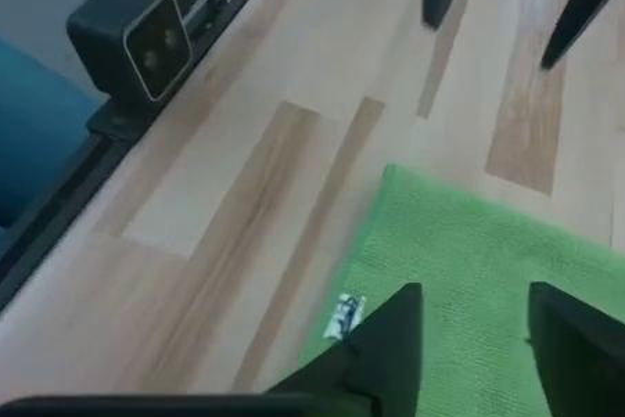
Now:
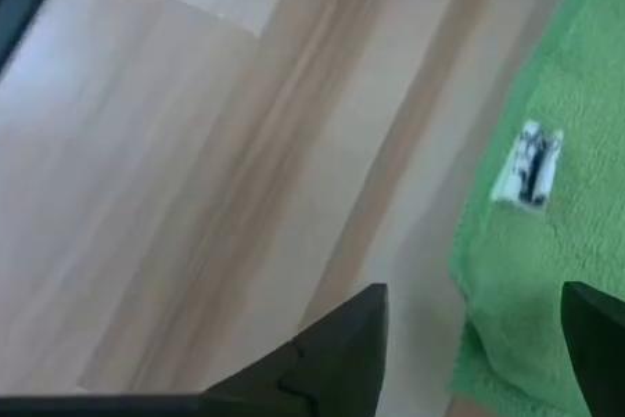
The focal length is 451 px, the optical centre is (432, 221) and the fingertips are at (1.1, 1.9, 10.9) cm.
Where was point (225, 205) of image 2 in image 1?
[160, 363]
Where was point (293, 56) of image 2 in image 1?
[200, 283]
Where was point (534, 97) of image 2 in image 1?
[348, 280]
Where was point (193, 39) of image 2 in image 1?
[147, 264]
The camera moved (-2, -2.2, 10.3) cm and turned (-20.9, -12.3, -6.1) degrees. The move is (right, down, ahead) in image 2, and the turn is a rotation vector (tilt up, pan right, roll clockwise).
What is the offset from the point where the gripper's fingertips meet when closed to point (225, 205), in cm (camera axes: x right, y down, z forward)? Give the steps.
Match in image 1: (160, 363)
Lens distortion: small
With the camera's turn undone = (160, 363) rotated by (20.9, 12.3, 6.1) degrees = (282, 168)
Shift in x = 282 - 225 = 57 px
Pixels from centre = 282 - 432 = -150 px
Depth = (focal length * move right - pixels from centre * move ahead) / shift = (451 * (-2) - (-150) * 10.3) / 57 = (-902 - (-1545)) / 57 = 643 / 57 = 11.3 cm
Right of the camera = (x - centre x) * depth / focal length = (225 - 432) * 11.3 / 451 = -5.2 cm
Down from the camera = (y - centre y) * depth / focal length = (205 - 221) * 11.3 / 451 = -0.4 cm
From the fingertips = (right, down, depth) - fingertips = (-5.2, -0.4, 11.3) - (1.1, 1.9, 10.9) = (-6.3, -2.3, 0.4) cm
Between the fingers? no
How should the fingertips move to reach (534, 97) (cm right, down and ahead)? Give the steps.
Match in image 1: (348, 280)
Lens distortion: small
With the camera's turn undone = (348, 280) rotated by (20.9, 12.3, 6.1) degrees = (449, 109)
Shift in x = 449 - 534 = -85 px
Pixels from centre = 449 - 432 = 17 px
Depth = (focal length * move right - pixels from centre * move ahead) / shift = (451 * (-2) - 17 * 10.3) / (-85) = (-902 - 175.1) / (-85) = -1077.1 / (-85) = 12.7 cm
Right of the camera = (x - centre x) * depth / focal length = (534 - 432) * 12.7 / 451 = 2.9 cm
Down from the camera = (y - centre y) * depth / focal length = (97 - 221) * 12.7 / 451 = -3.5 cm
From the fingertips = (right, down, depth) - fingertips = (2.9, -3.5, 12.7) - (1.1, 1.9, 10.9) = (1.8, -5.4, 1.8) cm
Between the fingers? no
